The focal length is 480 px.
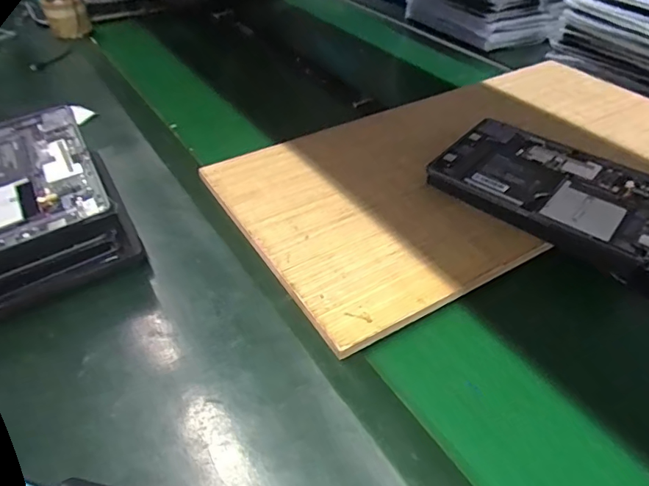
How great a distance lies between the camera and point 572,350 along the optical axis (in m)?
0.550

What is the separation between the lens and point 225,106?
46.74 inches

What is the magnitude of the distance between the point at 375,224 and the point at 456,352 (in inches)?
6.77

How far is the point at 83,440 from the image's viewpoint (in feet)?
1.289

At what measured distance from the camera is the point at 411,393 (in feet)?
1.415

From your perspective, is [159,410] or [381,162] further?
[381,162]

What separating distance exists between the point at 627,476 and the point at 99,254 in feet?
1.742

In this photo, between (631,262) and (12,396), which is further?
(631,262)

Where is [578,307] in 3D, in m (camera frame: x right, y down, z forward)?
(0.278, 0.071, 0.534)

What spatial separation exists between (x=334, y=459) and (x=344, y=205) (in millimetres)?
303

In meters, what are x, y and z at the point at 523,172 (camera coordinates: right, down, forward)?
(0.245, -0.086, 0.599)

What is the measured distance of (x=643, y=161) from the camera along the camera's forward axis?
675 millimetres

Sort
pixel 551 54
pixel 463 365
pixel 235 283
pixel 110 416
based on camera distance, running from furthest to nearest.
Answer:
1. pixel 551 54
2. pixel 235 283
3. pixel 463 365
4. pixel 110 416

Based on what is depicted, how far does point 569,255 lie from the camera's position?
20.58 inches

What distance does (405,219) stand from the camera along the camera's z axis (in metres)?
0.564

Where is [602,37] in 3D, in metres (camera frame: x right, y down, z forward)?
(0.485, -0.360, 0.855)

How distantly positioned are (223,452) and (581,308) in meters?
0.405

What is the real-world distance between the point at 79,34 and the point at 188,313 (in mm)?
977

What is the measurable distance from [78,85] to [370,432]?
884 mm

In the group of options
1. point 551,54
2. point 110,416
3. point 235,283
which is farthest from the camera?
point 551,54

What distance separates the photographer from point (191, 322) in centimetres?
48.5

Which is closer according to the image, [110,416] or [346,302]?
[110,416]

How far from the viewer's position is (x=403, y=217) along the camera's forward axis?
56.6 cm
